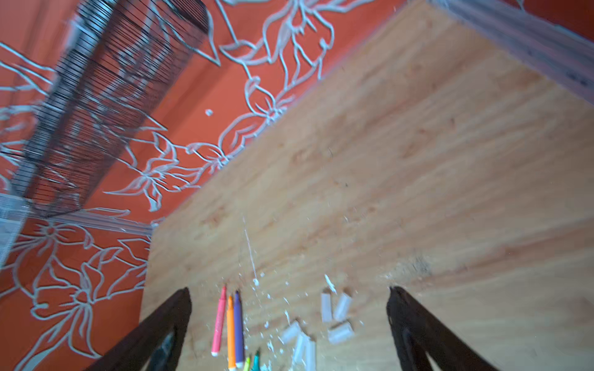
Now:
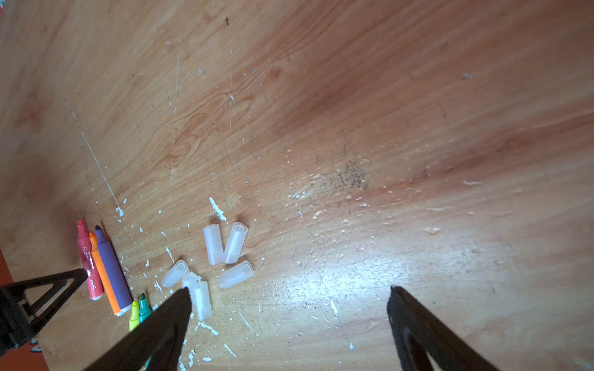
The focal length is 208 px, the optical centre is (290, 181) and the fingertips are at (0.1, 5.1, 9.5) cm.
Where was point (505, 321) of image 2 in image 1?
out of view
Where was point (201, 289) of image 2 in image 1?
[310, 348]
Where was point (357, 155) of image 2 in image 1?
[422, 254]
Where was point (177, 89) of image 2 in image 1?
[314, 212]
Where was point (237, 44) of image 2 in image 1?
[351, 195]
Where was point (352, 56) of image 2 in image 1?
[414, 205]
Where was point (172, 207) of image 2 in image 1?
[296, 280]
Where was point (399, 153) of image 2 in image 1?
[447, 253]
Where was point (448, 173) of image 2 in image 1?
[479, 267]
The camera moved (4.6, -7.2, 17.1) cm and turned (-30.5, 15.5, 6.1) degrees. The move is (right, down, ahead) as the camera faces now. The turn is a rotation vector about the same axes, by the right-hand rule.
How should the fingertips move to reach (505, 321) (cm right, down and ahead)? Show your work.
Match in image 1: out of view, so can't triangulate
Depth ~ 13.4 cm
Right of the camera ~ 13.9 cm
Down from the camera ~ 8.5 cm
From the fingertips = (right, down, depth) - fingertips = (13.9, 8.5, 13.4) - (0.1, 5.1, 9.5) = (13.8, 3.4, 3.9) cm
Between the fingers? no
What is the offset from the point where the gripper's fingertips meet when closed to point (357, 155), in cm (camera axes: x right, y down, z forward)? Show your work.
Match in image 1: (422, 254)
Lens distortion: small, but non-square pixels can throw off triangulation
Depth ~ 15.5 cm
Right of the camera = (x - centre x) * depth / focal length = (357 - 290) * 15.5 / 208 = 5.0 cm
Down from the camera = (y - centre y) * depth / focal length = (155 - 181) * 15.5 / 208 = -1.9 cm
From the fingertips = (right, down, depth) - fingertips = (5.0, -1.9, 15.5) - (0.1, 5.1, 9.5) = (4.9, -7.0, 6.0) cm
Between the fingers? no
